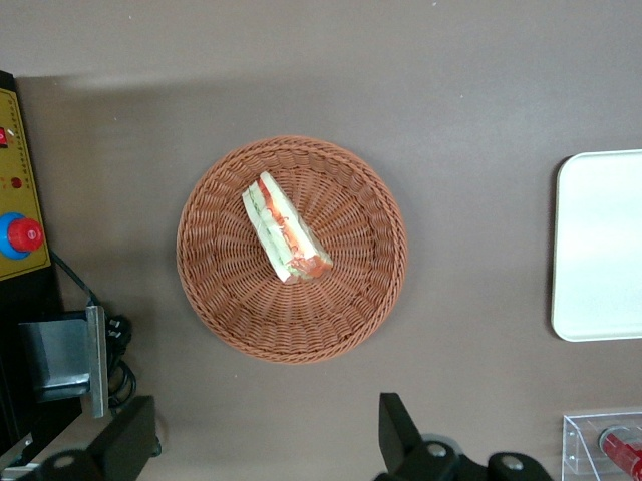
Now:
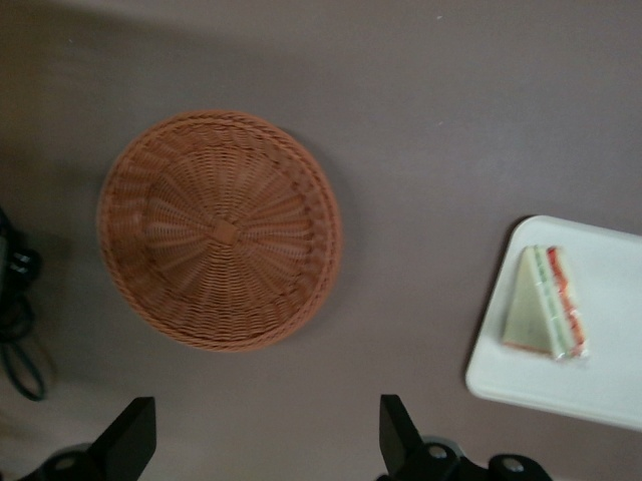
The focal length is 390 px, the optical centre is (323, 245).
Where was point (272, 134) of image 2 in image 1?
[317, 147]
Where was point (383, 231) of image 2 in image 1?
[436, 210]
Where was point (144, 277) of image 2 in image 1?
[229, 311]
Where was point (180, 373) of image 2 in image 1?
[280, 395]
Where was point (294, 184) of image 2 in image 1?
[344, 189]
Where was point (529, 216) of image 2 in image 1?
[568, 158]
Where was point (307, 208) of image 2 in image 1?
[362, 207]
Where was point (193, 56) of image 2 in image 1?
[224, 101]
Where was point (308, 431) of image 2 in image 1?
[415, 420]
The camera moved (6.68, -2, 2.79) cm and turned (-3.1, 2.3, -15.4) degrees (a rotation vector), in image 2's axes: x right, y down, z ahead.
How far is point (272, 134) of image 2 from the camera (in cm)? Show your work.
In image 1: (317, 147)
Lens distortion: small
With the camera's turn undone = (317, 147) rotated by (3.1, -2.3, 15.4) degrees = (331, 124)
Parallax in x = 331 - 272 = 59 px
Pixels from centre = 331 - 323 = 8 px
Depth = (focal length · move right - pixels from centre · move ahead) / parallax = (390 · 6.68 - 8 · 2.79) / 59 = (2605.2 - 22.32) / 59 = 2582.88 / 59 = 43.8 cm
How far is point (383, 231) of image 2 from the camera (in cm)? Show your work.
In image 1: (436, 210)
Lens distortion: small
With the camera's turn undone = (436, 210) rotated by (3.1, -2.3, 15.4) degrees = (428, 218)
Parallax in x = 428 - 383 = 45 px
Pixels from centre = 428 - 323 = 105 px
Depth = (focal length · move right - pixels from centre · move ahead) / parallax = (390 · 6.68 - 105 · 2.79) / 45 = (2605.2 - 292.95) / 45 = 2312.25 / 45 = 51.4 cm
